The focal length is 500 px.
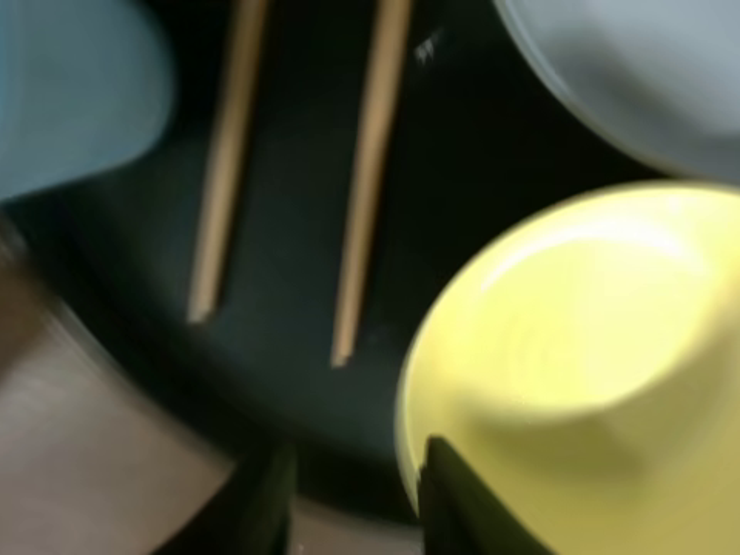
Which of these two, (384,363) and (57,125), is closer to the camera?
(57,125)

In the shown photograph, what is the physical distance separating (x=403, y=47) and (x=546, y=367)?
11.3 centimetres

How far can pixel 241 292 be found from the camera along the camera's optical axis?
17.9cm

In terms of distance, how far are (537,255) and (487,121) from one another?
0.145 feet

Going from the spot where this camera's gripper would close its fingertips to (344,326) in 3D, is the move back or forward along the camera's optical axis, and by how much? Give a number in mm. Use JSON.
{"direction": "forward", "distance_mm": 80}

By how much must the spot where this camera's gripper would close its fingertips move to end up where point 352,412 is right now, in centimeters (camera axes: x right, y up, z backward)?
(-0.3, -1.5, -9.0)

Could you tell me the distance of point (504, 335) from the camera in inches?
6.48

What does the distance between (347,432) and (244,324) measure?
56 millimetres

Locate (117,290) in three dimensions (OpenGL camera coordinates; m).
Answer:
(-0.094, -0.005, -0.183)

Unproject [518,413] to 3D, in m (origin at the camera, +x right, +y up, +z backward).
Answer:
(0.050, -0.046, -0.172)

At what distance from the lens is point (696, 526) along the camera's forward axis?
149 mm

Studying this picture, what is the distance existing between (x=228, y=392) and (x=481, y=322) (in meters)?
0.097

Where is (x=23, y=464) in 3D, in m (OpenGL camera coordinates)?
(-0.153, -0.083, -0.214)

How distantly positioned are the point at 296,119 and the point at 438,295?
75 mm

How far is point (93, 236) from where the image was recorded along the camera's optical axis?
0.180m

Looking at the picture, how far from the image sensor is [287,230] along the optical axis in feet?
0.562

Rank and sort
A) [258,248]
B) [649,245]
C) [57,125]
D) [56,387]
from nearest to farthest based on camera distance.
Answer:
[57,125] → [649,245] → [258,248] → [56,387]

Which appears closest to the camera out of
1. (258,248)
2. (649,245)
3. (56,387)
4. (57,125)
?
(57,125)

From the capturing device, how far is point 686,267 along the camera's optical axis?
15.3cm

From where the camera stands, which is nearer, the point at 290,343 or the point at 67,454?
the point at 290,343

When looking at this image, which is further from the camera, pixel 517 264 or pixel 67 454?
pixel 67 454

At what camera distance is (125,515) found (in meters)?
0.214

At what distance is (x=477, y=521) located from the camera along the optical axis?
2.45 inches

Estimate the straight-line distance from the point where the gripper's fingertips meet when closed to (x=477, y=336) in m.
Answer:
0.079

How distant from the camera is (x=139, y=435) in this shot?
0.204 metres

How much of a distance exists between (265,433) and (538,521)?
99mm

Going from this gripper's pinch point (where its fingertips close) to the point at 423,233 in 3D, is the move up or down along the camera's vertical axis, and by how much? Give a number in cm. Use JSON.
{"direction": "up", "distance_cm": 4.9}
